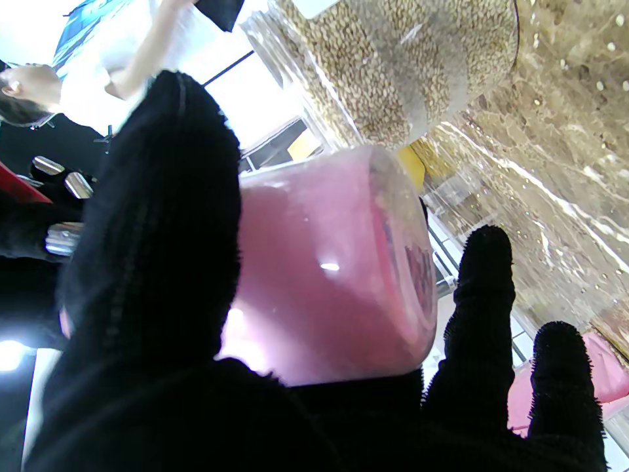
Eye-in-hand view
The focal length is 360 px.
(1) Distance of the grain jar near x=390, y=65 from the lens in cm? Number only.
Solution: 12.7
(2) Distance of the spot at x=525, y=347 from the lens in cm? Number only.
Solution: 56.6
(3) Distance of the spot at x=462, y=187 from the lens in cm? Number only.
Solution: 32.4
